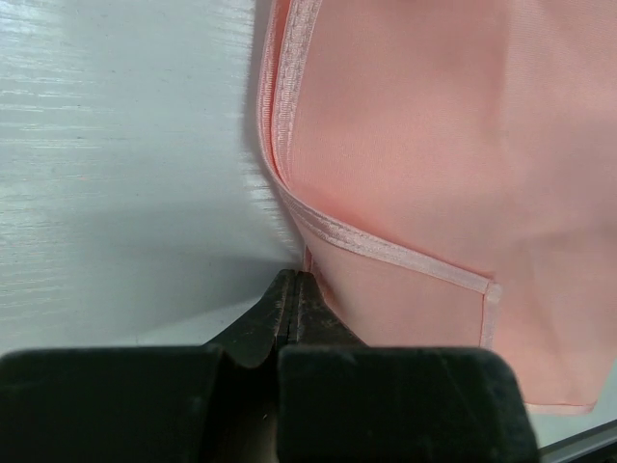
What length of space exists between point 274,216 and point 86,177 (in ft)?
0.192

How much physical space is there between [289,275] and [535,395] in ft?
0.732

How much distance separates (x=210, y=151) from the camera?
0.116 meters

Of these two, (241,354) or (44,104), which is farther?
(44,104)

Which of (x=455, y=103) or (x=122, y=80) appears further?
(x=455, y=103)

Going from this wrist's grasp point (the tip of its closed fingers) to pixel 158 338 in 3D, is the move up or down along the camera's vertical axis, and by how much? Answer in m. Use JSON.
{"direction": "down", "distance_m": 0.021}

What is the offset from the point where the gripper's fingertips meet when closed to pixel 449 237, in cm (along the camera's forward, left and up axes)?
(2.5, -7.0, 1.6)

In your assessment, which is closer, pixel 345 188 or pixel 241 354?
pixel 241 354

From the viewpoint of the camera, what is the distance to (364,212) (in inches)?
5.84

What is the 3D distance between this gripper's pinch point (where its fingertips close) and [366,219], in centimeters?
3.6

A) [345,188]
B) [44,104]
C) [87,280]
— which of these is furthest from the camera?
[345,188]

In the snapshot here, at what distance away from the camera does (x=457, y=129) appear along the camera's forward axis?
0.494ft

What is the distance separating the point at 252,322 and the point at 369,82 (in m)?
0.089

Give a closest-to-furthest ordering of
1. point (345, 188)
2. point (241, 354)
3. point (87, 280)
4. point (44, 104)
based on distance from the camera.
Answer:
point (241, 354) < point (44, 104) < point (87, 280) < point (345, 188)

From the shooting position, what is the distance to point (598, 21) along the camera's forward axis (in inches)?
5.89

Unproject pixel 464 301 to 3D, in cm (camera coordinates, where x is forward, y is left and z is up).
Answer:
(19.9, -8.1, -3.4)

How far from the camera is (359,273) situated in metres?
0.158

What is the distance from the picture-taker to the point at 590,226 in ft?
0.683

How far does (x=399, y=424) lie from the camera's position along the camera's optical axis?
3.0 centimetres

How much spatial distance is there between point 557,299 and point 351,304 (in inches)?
5.83

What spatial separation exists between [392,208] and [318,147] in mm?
43

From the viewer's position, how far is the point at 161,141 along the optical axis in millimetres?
110

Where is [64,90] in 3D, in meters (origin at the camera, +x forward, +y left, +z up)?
(0.096, 0.064, 0.038)

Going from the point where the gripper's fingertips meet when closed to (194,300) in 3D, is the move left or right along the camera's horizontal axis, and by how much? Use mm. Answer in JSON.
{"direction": "left", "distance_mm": 37}

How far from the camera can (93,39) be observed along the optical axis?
9.4 cm

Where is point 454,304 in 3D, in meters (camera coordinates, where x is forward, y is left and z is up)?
(0.197, -0.075, -0.035)
